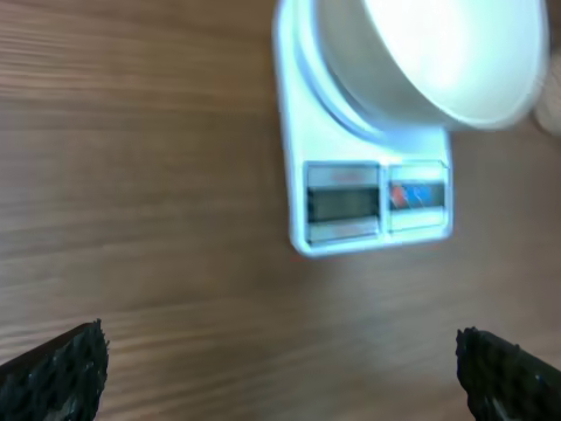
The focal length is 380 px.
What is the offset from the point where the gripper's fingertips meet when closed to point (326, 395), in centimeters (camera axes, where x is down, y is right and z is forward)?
(9.8, 3.1, 17.2)

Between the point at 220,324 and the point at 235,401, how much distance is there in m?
0.049

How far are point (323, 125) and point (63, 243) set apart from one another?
0.562 ft

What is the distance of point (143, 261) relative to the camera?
22.0 cm

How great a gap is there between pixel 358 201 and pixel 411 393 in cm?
16.6

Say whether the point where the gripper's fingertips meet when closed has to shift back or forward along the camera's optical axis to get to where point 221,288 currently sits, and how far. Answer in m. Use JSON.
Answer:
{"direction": "forward", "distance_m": 0.144}

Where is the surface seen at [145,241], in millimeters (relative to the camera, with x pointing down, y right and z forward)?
(18, -78, 222)

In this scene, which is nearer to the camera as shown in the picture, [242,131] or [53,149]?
[53,149]

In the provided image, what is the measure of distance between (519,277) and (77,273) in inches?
15.68

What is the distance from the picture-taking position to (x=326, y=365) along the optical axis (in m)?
0.269

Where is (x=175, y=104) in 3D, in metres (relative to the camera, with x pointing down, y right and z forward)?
(-0.066, -0.065, 0.237)

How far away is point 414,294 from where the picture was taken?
31.4 cm

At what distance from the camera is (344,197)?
265mm

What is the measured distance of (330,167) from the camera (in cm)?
25.9

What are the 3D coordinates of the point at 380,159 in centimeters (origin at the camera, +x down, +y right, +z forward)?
(-3.8, 7.4, 28.0)

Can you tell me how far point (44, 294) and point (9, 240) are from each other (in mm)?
32

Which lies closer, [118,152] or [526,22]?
[118,152]

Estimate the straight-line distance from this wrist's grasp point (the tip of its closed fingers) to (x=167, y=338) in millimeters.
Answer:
149

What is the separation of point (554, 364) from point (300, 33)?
1.404ft

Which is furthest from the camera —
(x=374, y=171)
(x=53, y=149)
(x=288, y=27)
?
(x=374, y=171)

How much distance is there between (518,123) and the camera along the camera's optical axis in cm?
40.6

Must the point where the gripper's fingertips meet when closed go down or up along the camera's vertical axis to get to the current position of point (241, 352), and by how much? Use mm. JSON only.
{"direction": "down", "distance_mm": 56}

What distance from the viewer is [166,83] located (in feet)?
0.773

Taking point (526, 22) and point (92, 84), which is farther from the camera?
point (526, 22)

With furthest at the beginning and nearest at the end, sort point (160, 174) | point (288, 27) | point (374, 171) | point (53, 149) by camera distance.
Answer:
point (374, 171)
point (288, 27)
point (160, 174)
point (53, 149)

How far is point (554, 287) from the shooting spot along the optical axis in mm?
410

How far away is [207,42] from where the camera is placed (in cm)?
25.0
